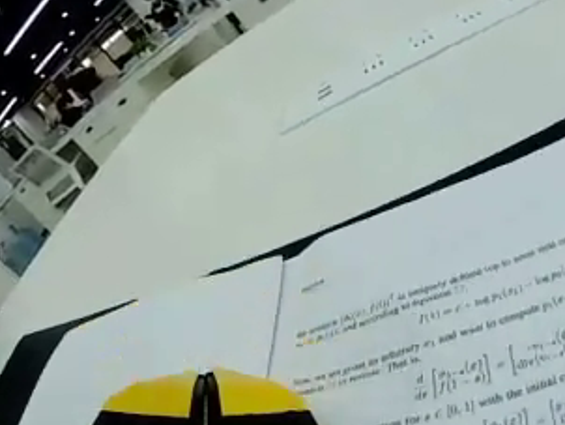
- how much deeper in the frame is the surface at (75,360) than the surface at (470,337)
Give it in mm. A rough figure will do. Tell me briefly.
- Around 129 mm, I think.
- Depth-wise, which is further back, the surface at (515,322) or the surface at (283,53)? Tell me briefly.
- the surface at (283,53)
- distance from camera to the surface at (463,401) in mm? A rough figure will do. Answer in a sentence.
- It's roughly 90 mm from the lens.
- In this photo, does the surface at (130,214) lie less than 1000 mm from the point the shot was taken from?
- Yes
